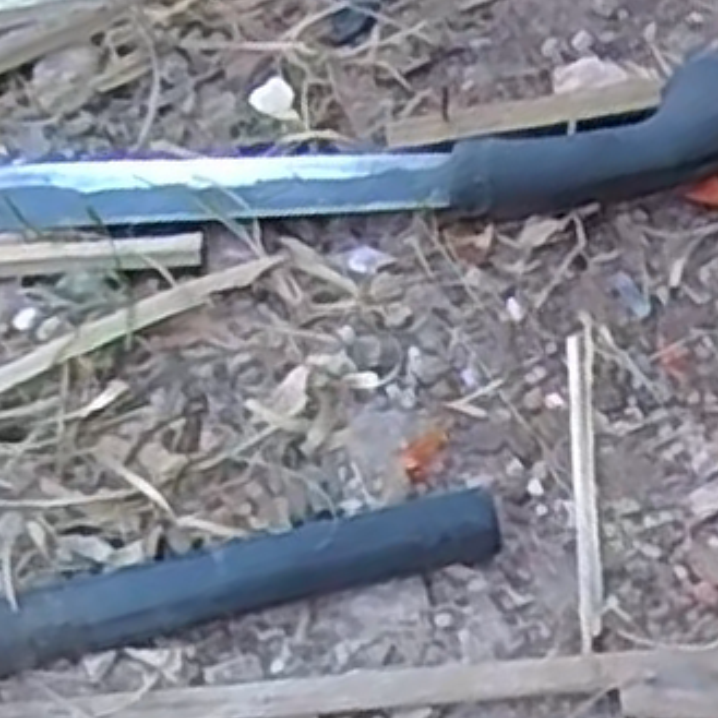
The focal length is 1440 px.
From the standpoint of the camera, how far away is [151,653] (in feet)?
1.684

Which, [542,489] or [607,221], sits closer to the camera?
[542,489]

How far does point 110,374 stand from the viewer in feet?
1.894

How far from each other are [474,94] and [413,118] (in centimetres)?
3.6

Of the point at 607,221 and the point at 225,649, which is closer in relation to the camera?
the point at 225,649

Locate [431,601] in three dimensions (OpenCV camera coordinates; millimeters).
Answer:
(26, 87, 533)

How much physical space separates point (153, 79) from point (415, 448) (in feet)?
0.795

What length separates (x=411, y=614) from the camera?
53.0 centimetres

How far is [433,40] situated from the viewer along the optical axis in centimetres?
71.3

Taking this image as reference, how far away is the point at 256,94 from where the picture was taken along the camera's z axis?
67.8 centimetres

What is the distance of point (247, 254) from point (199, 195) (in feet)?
0.121

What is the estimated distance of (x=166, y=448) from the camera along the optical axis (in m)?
0.568

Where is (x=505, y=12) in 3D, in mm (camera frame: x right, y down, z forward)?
(75, -177, 724)

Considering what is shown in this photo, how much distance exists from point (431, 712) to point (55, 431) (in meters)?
0.180

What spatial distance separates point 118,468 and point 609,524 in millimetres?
184

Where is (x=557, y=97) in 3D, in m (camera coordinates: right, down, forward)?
(0.092, -0.122, 0.663)

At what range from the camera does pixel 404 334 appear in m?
0.590

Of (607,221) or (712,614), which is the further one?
(607,221)

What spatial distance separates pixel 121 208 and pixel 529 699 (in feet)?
0.902

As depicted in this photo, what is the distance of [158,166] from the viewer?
0.645m

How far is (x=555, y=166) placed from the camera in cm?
59.9
